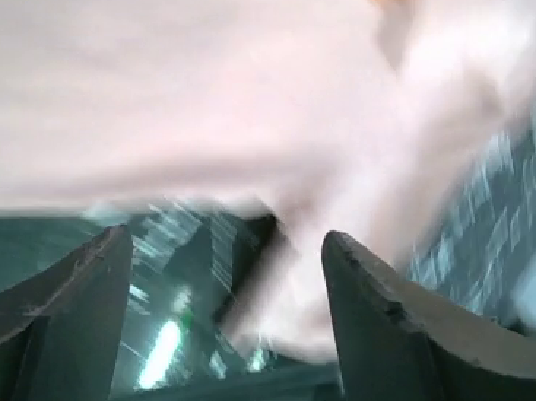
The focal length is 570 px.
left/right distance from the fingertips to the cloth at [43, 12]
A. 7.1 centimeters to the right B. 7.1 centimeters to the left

B

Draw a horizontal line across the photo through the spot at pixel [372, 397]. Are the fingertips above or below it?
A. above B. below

A

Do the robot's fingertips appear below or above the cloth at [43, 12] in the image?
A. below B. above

A

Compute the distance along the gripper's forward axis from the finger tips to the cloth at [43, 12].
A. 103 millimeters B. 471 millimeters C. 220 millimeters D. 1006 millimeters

A

